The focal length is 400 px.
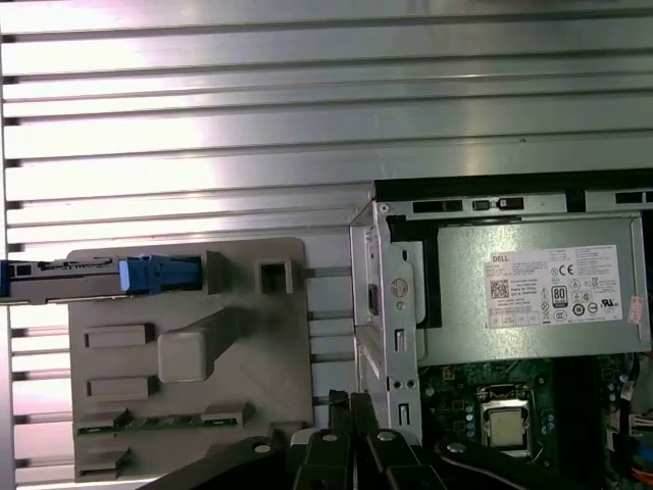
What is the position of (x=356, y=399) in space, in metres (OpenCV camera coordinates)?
(0.011, 0.055, 0.147)

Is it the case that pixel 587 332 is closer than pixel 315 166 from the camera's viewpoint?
Yes

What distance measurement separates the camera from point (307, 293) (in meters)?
0.378

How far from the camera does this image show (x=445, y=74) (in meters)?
0.390

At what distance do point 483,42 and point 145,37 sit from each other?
0.327 meters

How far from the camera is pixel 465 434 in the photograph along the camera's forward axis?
354 millimetres

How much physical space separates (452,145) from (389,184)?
0.207m

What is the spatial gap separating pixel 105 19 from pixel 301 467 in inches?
17.61

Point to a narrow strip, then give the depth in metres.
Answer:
(61,277), 0.220 metres

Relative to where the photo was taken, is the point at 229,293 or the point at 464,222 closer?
the point at 464,222

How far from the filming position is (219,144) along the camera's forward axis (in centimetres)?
38.1

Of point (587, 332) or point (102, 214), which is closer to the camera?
point (587, 332)

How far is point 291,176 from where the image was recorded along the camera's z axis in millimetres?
382

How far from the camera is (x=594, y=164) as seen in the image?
0.390m

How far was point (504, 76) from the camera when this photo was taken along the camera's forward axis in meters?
0.391

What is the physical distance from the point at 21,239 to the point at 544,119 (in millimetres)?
512

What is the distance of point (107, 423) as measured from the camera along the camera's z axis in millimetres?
340

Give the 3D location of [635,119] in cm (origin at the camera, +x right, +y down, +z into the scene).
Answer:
(30.3, -12.8, 39.3)
